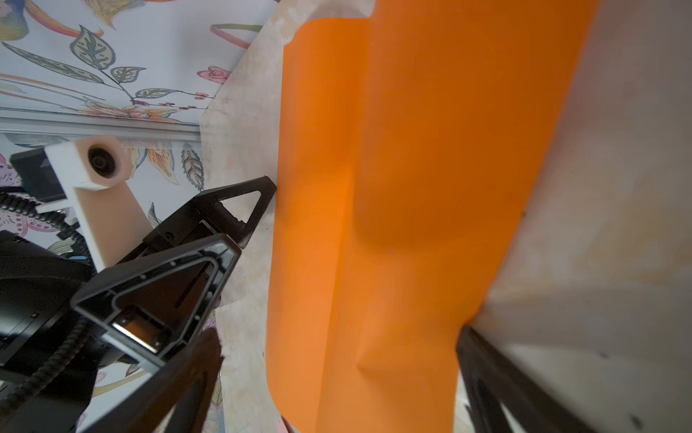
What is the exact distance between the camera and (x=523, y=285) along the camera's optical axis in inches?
3.12

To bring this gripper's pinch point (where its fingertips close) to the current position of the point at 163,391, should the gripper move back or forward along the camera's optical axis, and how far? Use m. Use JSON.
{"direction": "back", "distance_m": 0.028}

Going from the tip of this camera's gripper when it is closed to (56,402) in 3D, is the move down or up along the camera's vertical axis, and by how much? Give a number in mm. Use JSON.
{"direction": "down", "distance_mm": 73}

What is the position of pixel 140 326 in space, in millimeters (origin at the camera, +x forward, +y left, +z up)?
(126, 103, -58)

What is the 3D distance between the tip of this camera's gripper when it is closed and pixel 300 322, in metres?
0.110

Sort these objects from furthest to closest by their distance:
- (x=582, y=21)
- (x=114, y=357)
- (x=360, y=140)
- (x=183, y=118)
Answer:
(x=183, y=118) → (x=114, y=357) → (x=360, y=140) → (x=582, y=21)

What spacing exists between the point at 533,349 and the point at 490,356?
1.5 centimetres

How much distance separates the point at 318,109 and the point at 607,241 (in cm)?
13.1

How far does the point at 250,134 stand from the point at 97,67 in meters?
0.204

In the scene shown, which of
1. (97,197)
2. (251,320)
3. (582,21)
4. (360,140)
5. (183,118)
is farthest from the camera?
(183,118)

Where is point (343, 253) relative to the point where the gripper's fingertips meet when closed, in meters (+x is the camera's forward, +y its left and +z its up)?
(0.048, -0.002, 0.026)

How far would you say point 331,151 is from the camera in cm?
14.2

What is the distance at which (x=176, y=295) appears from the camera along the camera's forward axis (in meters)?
0.140

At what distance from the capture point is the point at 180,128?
51.7 cm

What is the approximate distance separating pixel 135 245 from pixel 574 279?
24.3 cm

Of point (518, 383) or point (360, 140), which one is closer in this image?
point (518, 383)

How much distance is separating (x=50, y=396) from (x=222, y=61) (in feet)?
1.029

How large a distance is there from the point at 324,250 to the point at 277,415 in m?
0.229

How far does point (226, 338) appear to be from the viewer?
468mm

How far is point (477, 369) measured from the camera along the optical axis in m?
0.084

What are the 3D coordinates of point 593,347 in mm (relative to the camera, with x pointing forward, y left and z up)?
(68, -71, -36)

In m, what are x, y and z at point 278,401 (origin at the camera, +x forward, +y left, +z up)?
(0.253, 0.063, -0.189)

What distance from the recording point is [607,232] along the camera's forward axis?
0.209 ft

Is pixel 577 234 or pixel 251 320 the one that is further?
pixel 251 320

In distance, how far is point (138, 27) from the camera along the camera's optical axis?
0.225 meters

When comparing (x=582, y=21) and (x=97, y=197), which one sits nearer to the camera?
(x=582, y=21)

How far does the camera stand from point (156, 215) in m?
0.517
